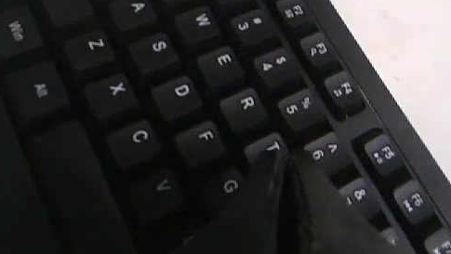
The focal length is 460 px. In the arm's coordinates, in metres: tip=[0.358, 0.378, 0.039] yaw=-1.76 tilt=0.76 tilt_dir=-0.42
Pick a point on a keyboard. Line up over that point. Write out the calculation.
Keyboard: at (164, 42)
Where the gripper would land: (259, 219)
Gap right in the picture: about -0.037 m
Gap up in the picture: about 0.060 m
Picture right, in the arm's axes = (cos(yaw), sin(yaw)) = (cos(-1.76), sin(-1.76)) = (-0.188, -0.982)
Picture up, in the arm's axes = (-sin(yaw), cos(yaw)) = (0.982, -0.188)
Move = gap right * picture right + gap up * picture up = -0.037 * (-0.188, -0.982) + 0.060 * (0.982, -0.188) = (0.066, 0.025) m
Target = tip + move = (0.358, 0.378) + (0.066, 0.025) = (0.424, 0.403) m
Distance to move = sqrt(0.066^2 + 0.025^2) = 0.071 m
Lined up before the move (within 0.02 m)? 0.071 >= 0.02, so no
